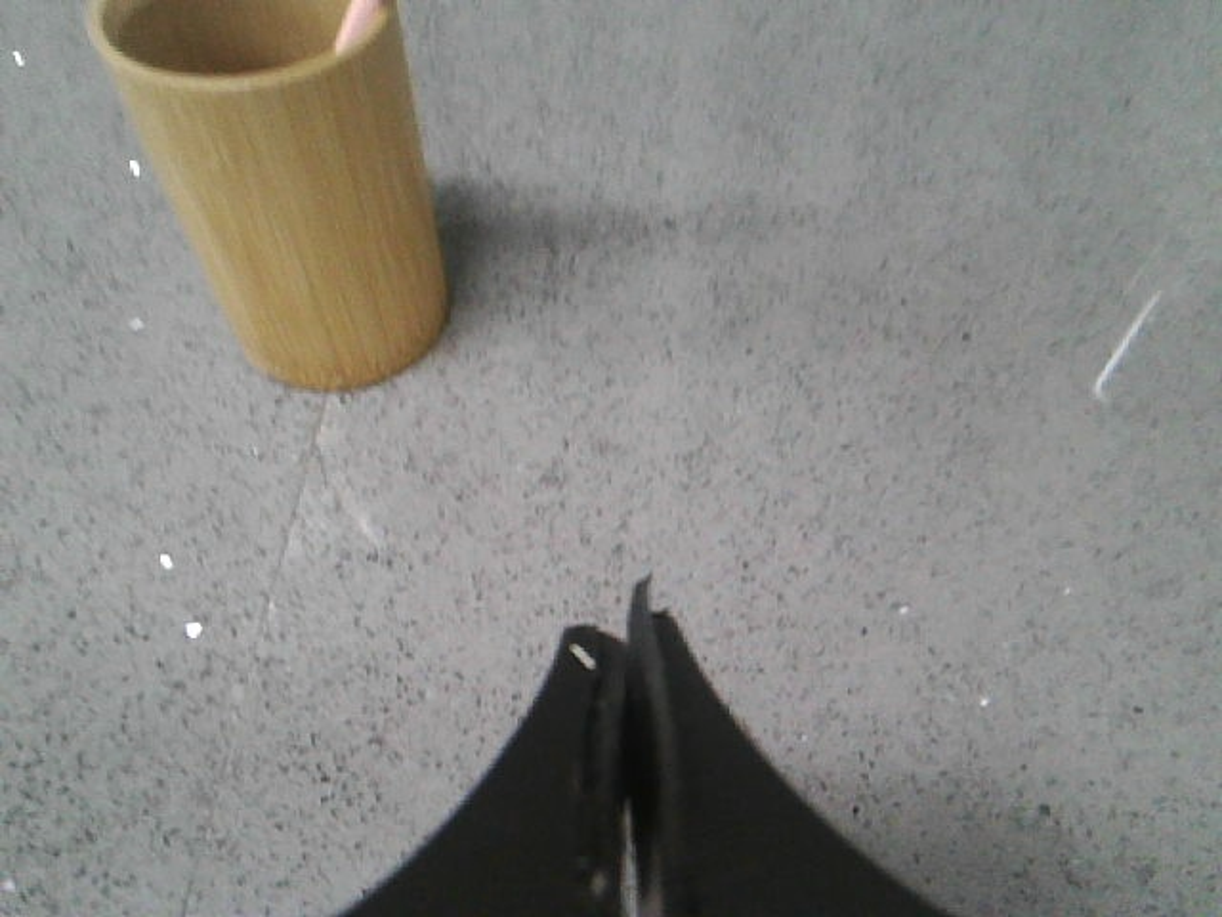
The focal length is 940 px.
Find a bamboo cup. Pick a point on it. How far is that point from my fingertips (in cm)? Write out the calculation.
Where the fingertips would meet: pixel (629, 694), depth ≈ 11.7 cm
Bamboo cup: pixel (281, 142), depth ≈ 25.4 cm
Ahead = object depth - fingertip depth = 25.4 - 11.7 = 13.7 cm
Right of the fingertips ≈ -9.0 cm
Down from the fingertips ≈ -11.1 cm
Straight-line distance = √(ahead² + right² + down²) = √(13.7² + (-9.0)² + (-11.1)²) = 19.8 cm
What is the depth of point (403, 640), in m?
0.291
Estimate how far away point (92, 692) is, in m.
0.282
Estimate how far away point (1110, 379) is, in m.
0.349
